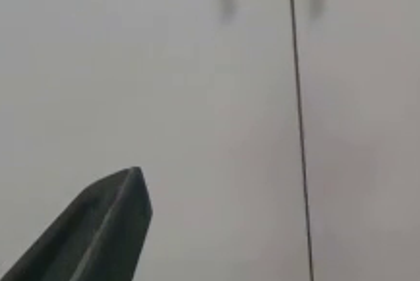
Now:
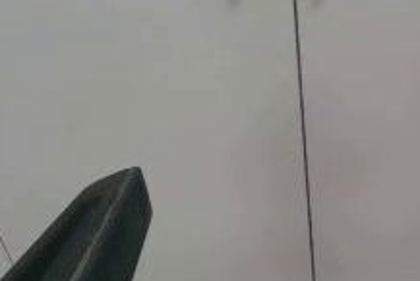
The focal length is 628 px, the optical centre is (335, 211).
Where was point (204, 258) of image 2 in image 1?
[199, 276]
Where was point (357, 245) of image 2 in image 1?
[357, 262]
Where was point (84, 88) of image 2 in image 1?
[72, 101]
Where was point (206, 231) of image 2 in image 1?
[201, 248]
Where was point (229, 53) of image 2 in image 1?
[224, 66]
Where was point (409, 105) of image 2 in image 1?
[412, 120]
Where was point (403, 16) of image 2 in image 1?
[407, 28]
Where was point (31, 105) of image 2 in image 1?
[18, 119]
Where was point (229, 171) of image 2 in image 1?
[225, 187]
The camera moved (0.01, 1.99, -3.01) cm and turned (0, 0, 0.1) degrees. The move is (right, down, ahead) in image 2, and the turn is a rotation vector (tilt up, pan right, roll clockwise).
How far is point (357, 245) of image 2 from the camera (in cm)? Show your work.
In image 1: (357, 262)
Lens distortion: small
With the camera's turn undone = (357, 262) rotated by (0, 0, -0.1) degrees = (357, 262)
Parallax in y = 262 - 245 = 17 px
Pixels from centre = 262 - 211 = 51 px
Depth = (focal length * move down - pixels from centre * move ahead) / parallax = (628 * 1.99 - 51 * (-3.01)) / 17 = (1249.72 - (-153.51)) / 17 = 1403.23 / 17 = 82.5 cm
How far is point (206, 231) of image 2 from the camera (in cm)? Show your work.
In image 1: (201, 248)
Lens distortion: small
With the camera's turn undone = (201, 248) rotated by (0, 0, -0.1) degrees = (201, 248)
Parallax in y = 248 - 231 = 17 px
Pixels from centre = 248 - 211 = 37 px
Depth = (focal length * move down - pixels from centre * move ahead) / parallax = (628 * 1.99 - 37 * (-3.01)) / 17 = (1249.72 - (-111.37)) / 17 = 1361.09 / 17 = 80.1 cm
